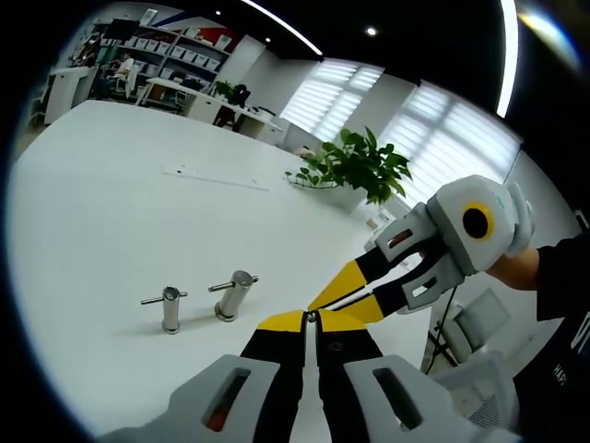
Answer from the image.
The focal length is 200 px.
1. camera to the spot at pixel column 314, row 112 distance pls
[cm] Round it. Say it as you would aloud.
three hundred forty-two centimetres
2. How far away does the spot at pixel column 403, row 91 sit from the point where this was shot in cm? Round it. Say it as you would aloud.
two hundred twenty-one centimetres
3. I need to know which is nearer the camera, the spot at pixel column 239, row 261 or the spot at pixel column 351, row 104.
the spot at pixel column 239, row 261
